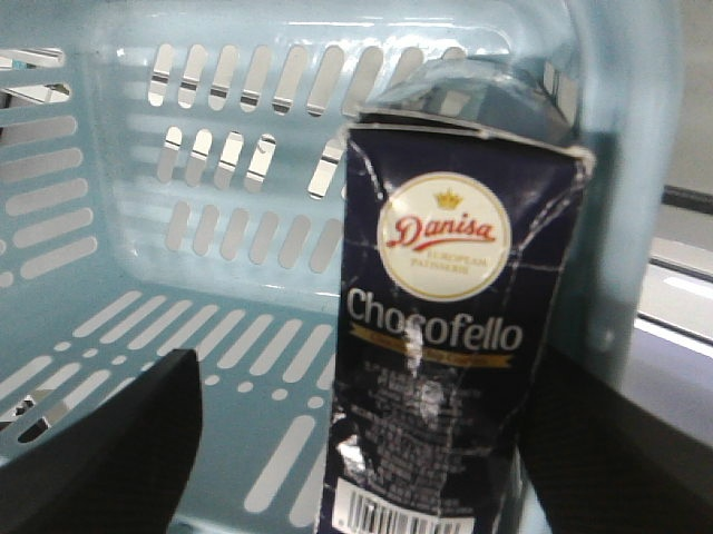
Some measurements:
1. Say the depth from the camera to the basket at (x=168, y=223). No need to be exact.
Roughly 31 cm.
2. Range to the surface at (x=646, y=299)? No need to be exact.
Roughly 26 cm.
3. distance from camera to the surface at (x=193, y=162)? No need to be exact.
Roughly 29 cm.
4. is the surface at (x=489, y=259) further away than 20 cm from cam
No.
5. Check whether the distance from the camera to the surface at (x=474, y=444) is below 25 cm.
Yes.
